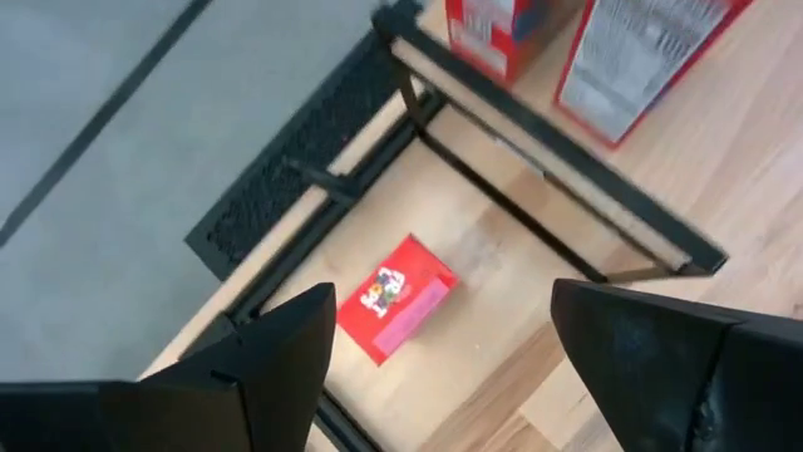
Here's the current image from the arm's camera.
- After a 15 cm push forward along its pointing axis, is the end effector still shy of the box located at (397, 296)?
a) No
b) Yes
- a)
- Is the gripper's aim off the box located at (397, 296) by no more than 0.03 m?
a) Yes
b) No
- b)
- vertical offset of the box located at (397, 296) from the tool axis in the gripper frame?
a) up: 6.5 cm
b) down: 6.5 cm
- b)
